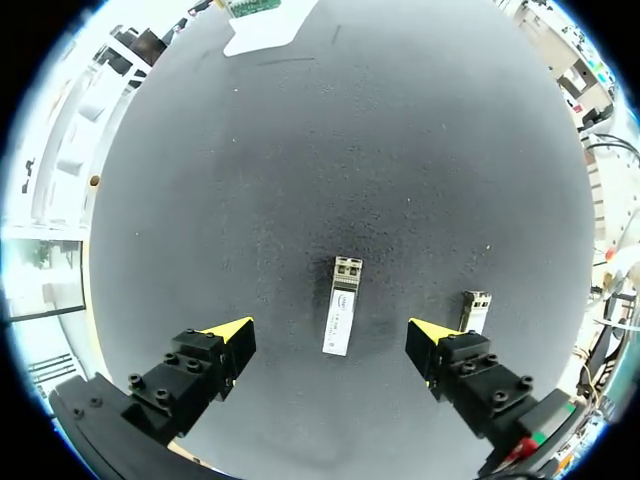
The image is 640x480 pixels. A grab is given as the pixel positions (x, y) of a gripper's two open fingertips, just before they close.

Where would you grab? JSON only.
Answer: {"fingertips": [[311, 303], [373, 313]]}

